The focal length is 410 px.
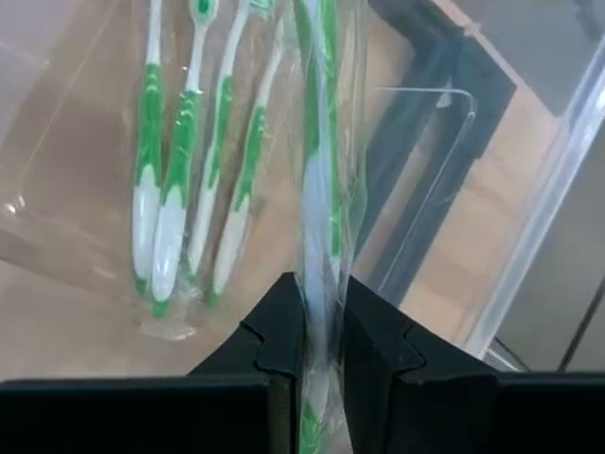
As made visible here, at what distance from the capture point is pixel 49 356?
211 millimetres

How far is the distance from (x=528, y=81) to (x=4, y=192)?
36.7cm

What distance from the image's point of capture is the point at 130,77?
202 mm

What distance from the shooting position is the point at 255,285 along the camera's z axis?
0.258m

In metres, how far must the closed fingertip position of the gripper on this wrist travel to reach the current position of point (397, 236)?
0.202

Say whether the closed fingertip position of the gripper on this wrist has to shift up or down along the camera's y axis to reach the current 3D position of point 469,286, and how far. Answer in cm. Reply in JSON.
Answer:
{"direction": "down", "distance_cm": 3.3}

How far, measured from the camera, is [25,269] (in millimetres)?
198

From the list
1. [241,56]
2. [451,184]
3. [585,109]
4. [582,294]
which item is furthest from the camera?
[582,294]

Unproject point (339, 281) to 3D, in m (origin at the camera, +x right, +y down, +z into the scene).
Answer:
(0.009, 0.013, 0.098)

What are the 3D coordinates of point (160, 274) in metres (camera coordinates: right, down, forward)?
(-0.079, 0.026, 0.225)

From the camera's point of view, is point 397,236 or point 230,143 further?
point 397,236

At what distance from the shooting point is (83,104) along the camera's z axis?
0.640 ft

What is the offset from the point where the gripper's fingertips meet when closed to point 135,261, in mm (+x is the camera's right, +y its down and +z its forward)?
(-97, 1, 111)

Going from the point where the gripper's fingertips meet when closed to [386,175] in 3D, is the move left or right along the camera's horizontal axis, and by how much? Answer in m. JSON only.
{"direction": "right", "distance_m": 0.052}

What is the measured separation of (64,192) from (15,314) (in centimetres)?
6.7

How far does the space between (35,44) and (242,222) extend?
13.4 cm

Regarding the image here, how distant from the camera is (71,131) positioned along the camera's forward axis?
195 mm

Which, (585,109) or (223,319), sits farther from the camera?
(585,109)

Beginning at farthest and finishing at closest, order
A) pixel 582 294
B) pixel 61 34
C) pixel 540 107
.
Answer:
pixel 582 294, pixel 540 107, pixel 61 34

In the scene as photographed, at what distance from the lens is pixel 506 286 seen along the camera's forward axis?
379 millimetres

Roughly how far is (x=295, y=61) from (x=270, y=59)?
0.016m

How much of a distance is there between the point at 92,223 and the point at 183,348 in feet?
0.299

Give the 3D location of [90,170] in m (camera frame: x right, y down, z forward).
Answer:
(-0.107, -0.028, 0.202)

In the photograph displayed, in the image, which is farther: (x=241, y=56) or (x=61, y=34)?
(x=241, y=56)

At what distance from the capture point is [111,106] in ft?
0.658

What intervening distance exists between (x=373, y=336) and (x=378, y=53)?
0.236 m

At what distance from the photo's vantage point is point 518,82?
1.076 ft
